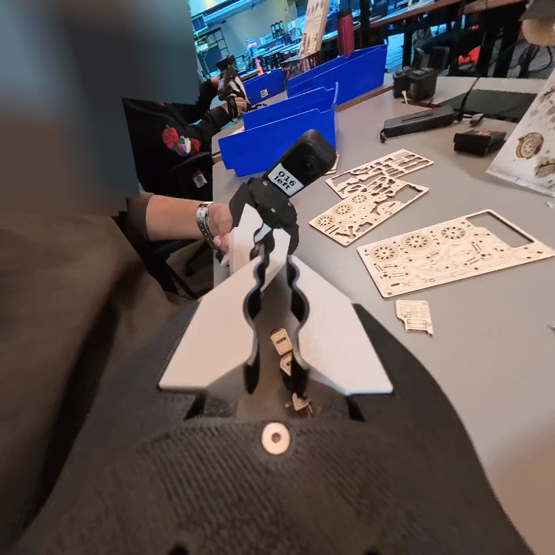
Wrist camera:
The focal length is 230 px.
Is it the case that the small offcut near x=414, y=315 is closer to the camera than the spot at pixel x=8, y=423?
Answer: no
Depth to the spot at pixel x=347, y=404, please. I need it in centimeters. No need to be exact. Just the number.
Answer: 6
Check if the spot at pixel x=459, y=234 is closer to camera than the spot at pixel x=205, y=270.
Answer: yes
